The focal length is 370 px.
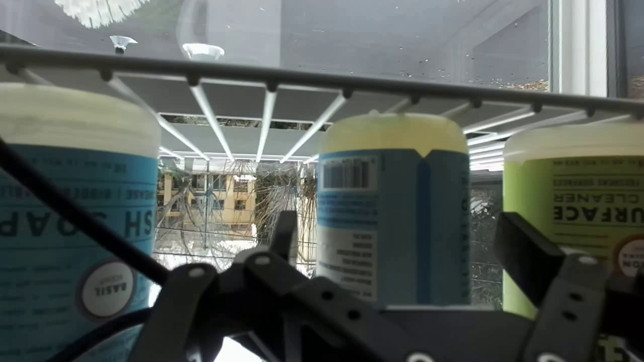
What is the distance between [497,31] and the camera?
23.90 inches

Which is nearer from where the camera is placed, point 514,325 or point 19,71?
point 514,325

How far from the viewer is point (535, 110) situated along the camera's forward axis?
14.4 centimetres

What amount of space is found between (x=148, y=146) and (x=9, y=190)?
0.149ft

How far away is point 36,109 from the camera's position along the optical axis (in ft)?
0.389

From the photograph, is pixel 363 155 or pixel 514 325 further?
pixel 363 155

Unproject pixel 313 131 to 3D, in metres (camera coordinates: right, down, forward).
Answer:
(-0.006, -0.027, 0.198)

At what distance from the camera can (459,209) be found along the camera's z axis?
0.146 metres

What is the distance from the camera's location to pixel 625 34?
0.478m

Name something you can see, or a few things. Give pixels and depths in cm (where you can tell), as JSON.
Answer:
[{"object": "wire shelf", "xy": [266, 120]}, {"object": "lime-labelled bottle", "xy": [568, 186], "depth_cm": 15.9}, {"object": "basil-labelled bottle", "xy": [70, 268], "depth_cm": 12.7}]

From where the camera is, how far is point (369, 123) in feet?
0.472

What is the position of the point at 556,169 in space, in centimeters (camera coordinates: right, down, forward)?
(10.2, -0.6, 16.3)

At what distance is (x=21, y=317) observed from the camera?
119 mm

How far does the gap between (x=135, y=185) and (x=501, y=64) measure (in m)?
0.626

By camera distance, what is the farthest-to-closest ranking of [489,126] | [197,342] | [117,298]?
1. [489,126]
2. [117,298]
3. [197,342]

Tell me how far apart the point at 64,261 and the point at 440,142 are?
141 millimetres

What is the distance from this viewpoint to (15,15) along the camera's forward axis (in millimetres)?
565

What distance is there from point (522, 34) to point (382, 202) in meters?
0.581
